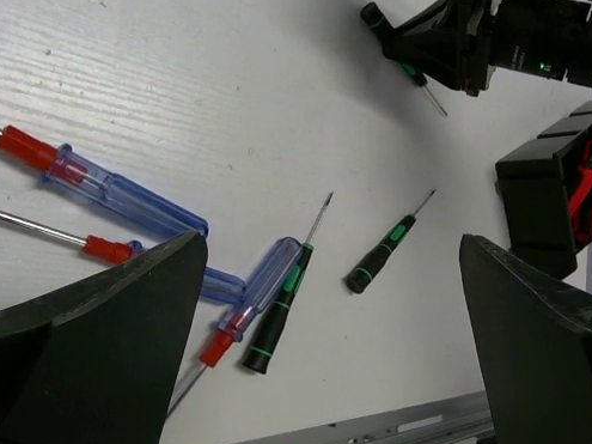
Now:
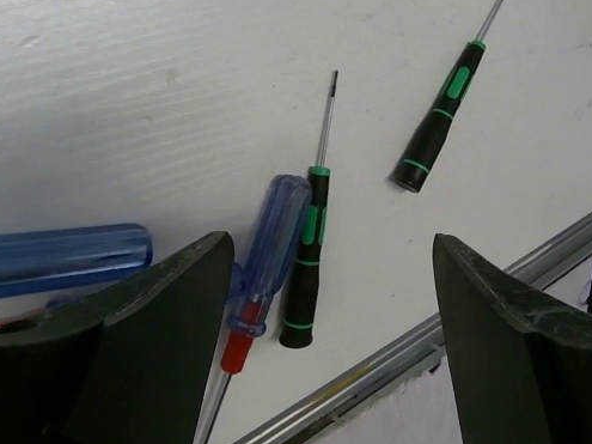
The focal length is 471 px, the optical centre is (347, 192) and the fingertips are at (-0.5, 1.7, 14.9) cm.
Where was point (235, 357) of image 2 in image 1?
[214, 352]
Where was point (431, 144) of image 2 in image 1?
[375, 262]
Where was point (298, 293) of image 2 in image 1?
[270, 326]
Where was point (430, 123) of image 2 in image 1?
[377, 251]
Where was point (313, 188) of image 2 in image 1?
[302, 254]
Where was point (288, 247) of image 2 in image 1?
[277, 283]
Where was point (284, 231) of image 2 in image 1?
[280, 269]
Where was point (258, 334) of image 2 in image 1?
[236, 340]
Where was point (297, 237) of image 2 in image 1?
[282, 281]
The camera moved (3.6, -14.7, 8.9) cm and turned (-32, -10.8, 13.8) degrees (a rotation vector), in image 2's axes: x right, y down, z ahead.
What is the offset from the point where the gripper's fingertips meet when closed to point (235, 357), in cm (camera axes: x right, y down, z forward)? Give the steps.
In image 1: (214, 352)
Lens distortion: small
With the camera's turn undone = (214, 352) rotated by (32, 10.8, -13.8) degrees = (318, 97)
Shift in y = 97 − 357 = -260 px
Pixels from centre = 97 − 192 = -95 px
Depth = (focal length × move down − pixels from centre × move ahead) / shift = (471 × (-14.7) − (-95) × 8.9) / (-260) = (-6923.7 − (-845.5)) / (-260) = -6078.2 / (-260) = 23.4 cm
Right of the camera = (x − centre x) × depth / focal length = (235 − 347) × 23.4 / 471 = -5.6 cm
Down from the camera = (y − centre y) × depth / focal length = (357 − 192) × 23.4 / 471 = 8.2 cm
From the fingertips = (right, down, depth) − fingertips = (-5.6, 8.2, 23.4) − (-0.5, 1.7, 14.9) = (-5.1, 6.5, 8.5) cm
Between the fingers? no
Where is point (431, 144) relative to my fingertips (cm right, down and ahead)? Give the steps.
In image 1: (375, 262)
Lens distortion: small
With the camera's turn undone = (375, 262) rotated by (32, 10.8, -13.8) degrees = (457, -36)
Shift in y = -36 − 144 = -180 px
Pixels from centre = -36 − 192 = -228 px
Depth = (focal length × move down − pixels from centre × move ahead) / shift = (471 × (-14.7) − (-228) × 8.9) / (-180) = (-6923.7 − (-2029.2)) / (-180) = -4894.5 / (-180) = 27.2 cm
Right of the camera = (x − centre x) × depth / focal length = (431 − 347) × 27.2 / 471 = 4.9 cm
Down from the camera = (y − centre y) × depth / focal length = (144 − 192) × 27.2 / 471 = -2.8 cm
From the fingertips = (right, down, depth) − fingertips = (4.9, -2.8, 27.2) − (-0.5, 1.7, 14.9) = (5.4, -4.5, 12.3) cm
Between the fingers? no
